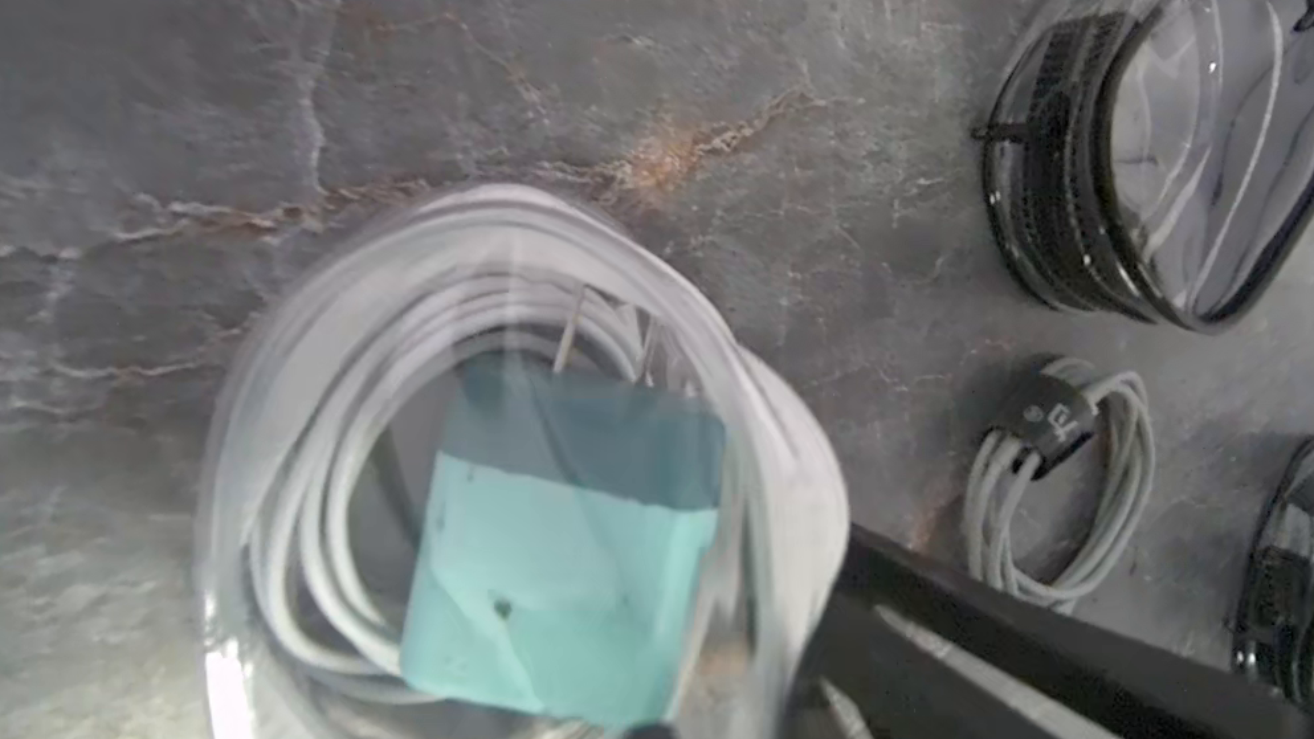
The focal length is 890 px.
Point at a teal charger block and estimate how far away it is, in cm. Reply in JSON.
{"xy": [598, 632], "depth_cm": 11.8}
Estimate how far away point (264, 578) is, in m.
0.129
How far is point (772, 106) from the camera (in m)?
0.187
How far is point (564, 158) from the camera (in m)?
0.162
